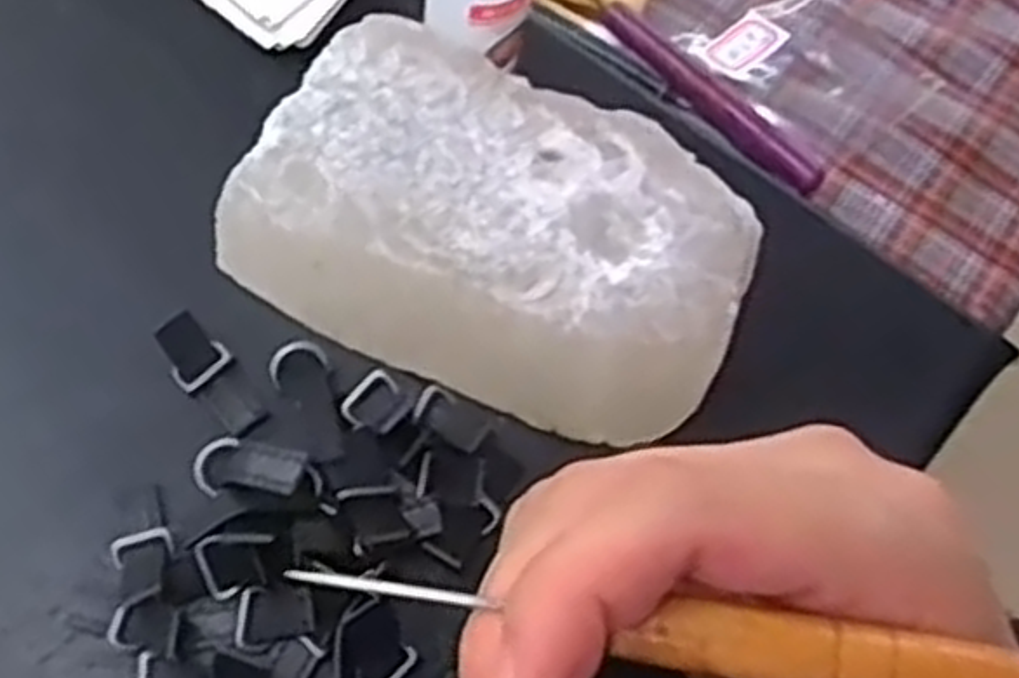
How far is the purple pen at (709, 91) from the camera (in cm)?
33.3
